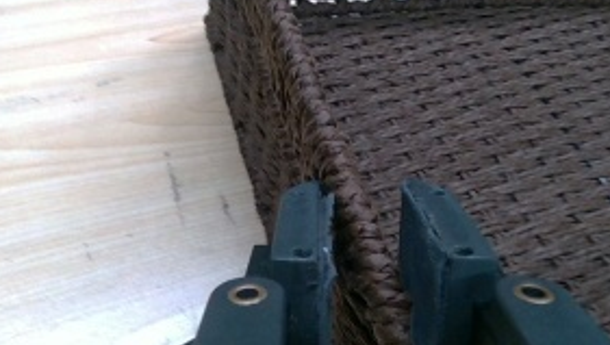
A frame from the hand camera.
From the viewpoint, the surface at (37, 87) is farther than the surface at (435, 267) by approximately 175mm.
The surface at (522, 213) lies at roughly 228mm from the camera.
The camera is separated from the surface at (213, 239) by 219mm.
